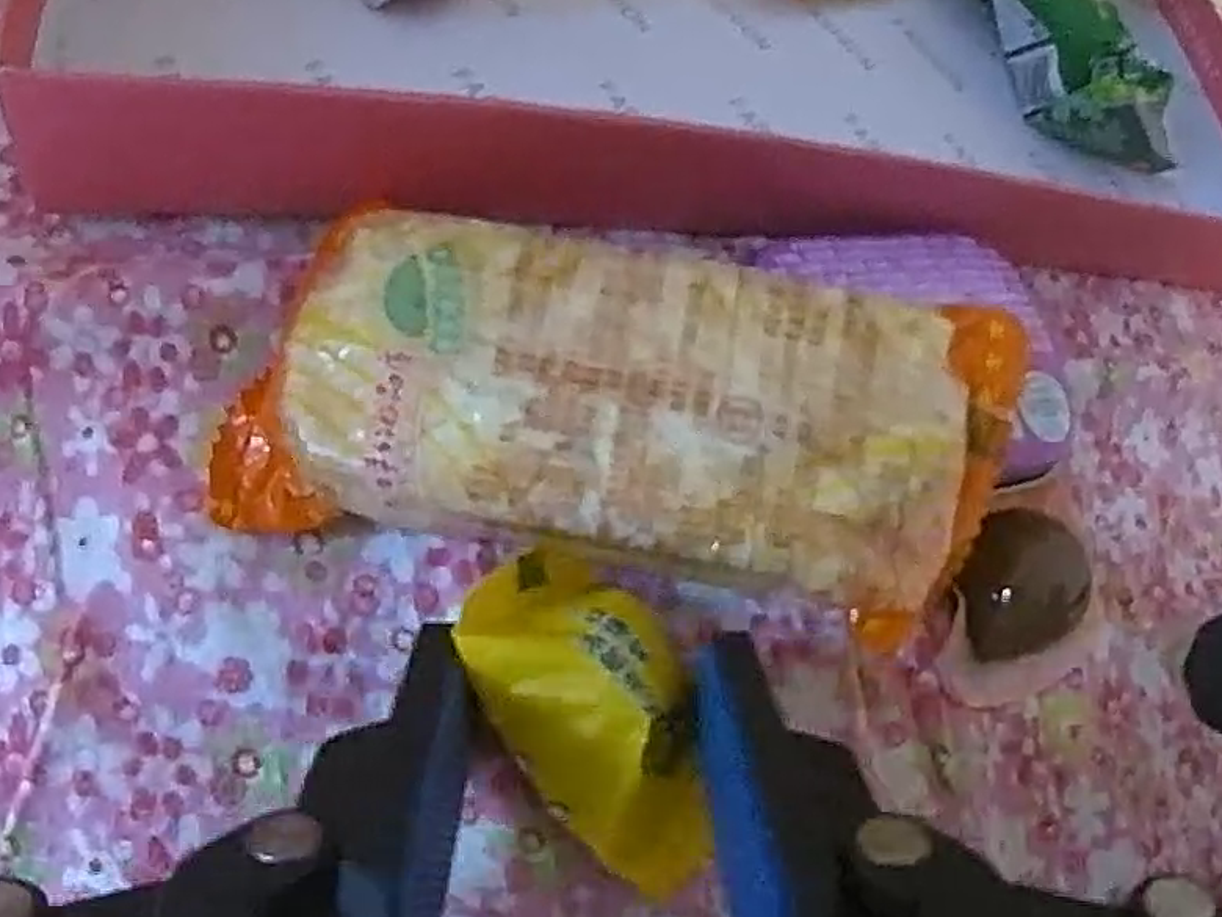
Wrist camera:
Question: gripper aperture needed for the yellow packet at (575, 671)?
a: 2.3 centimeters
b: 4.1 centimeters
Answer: a: 2.3 centimeters

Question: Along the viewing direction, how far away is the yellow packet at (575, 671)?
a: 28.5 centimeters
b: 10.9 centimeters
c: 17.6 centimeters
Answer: b: 10.9 centimeters

